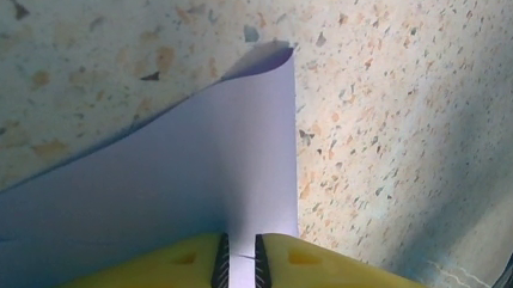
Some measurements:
### In the wrist camera image, does the gripper need to move up or down to point straight at the paper at (212, 157)?
up

